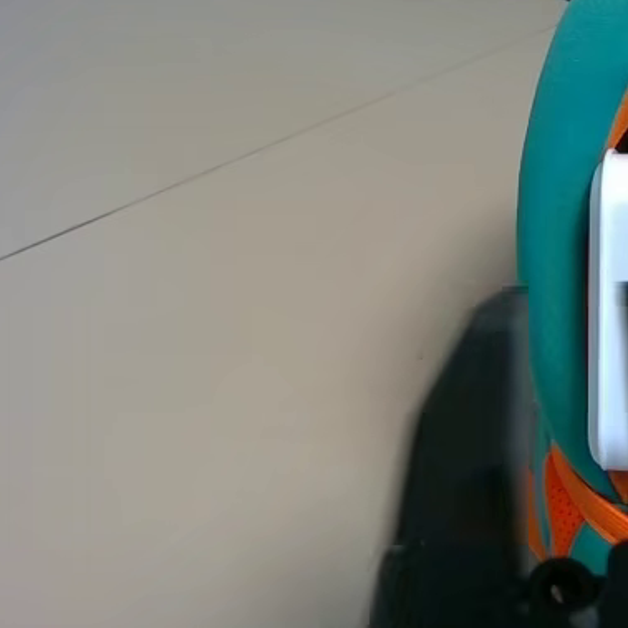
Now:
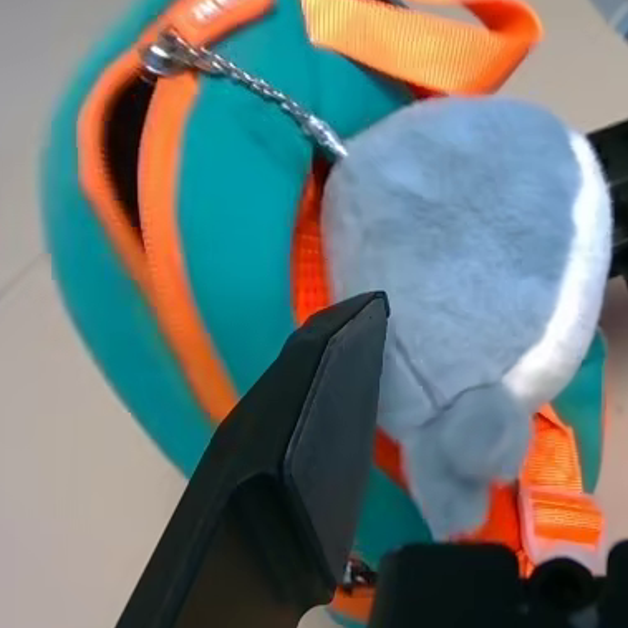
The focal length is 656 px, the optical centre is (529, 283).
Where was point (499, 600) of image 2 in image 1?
on the gripper
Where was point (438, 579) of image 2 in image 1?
on the gripper
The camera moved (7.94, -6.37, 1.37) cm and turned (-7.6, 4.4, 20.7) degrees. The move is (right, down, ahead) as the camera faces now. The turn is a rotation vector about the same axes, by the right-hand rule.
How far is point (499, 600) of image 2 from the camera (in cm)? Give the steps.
Match in image 1: it moves with the camera, so can't triangulate
Depth ≈ 6.6 cm
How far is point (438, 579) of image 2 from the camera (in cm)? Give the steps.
Match in image 1: it moves with the camera, so can't triangulate
Depth ≈ 6.8 cm
